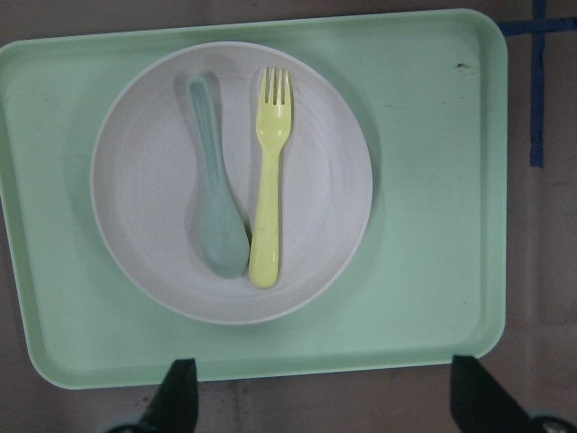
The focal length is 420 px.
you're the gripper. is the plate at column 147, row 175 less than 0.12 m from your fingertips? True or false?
false
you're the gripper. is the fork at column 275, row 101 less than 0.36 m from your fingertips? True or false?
true
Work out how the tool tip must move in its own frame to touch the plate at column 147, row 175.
left by 0.118 m / up by 0.073 m / forward by 0.154 m
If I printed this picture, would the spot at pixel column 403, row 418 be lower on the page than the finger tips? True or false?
true
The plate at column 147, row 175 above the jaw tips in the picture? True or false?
true
